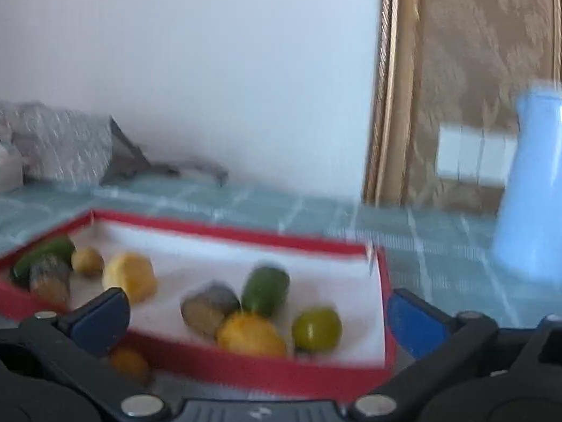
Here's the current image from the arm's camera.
Input: Which of the yellow-green fruit @ x=317, y=332 or the blue kettle could be slid right, as the camera sees it, without getting any closer to the other?
Output: the blue kettle
Input: Suppose you list the objects from nearest to farthest relative to the camera. Is the yellow-green fruit @ x=317, y=332 listed later than the blue kettle?
Output: no
Input: If paper is unrolled rightward across the image from beyond both, which of the blue kettle or the yellow-green fruit @ x=317, y=332 vanishes under it second?
Output: the blue kettle
Input: Under the convention that brightness falls off with distance from the lens in a depth image, which object shows up more brightly, the blue kettle or the yellow-green fruit @ x=317, y=332?
Output: the yellow-green fruit
